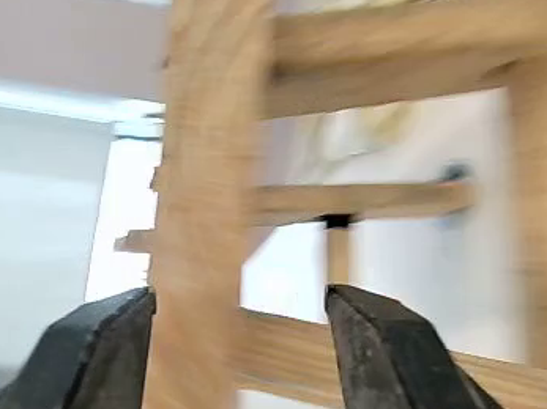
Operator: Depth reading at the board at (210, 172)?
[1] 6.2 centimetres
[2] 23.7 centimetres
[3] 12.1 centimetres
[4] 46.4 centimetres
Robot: 3
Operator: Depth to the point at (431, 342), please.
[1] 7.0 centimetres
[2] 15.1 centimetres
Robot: 1
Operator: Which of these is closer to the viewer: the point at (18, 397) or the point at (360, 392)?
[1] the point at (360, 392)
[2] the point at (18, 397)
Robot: 2
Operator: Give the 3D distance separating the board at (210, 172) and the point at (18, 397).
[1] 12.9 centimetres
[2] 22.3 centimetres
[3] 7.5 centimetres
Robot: 3
